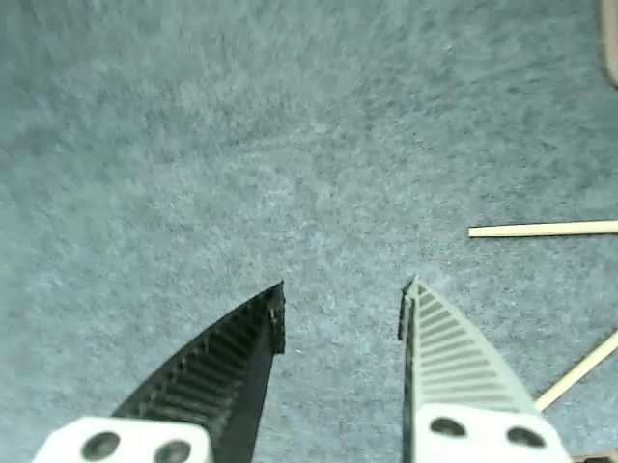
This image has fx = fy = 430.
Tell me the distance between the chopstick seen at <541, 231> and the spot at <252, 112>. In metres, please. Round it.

The distance is about 0.15 metres.

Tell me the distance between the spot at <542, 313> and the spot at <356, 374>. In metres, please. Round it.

The distance is about 0.10 metres.

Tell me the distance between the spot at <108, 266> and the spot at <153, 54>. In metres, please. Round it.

The distance is about 0.12 metres.

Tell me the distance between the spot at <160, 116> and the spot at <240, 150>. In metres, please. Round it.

The distance is about 0.04 metres.

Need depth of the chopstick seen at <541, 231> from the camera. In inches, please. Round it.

About 9 inches from the camera.

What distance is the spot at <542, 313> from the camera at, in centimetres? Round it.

It's about 23 centimetres away.

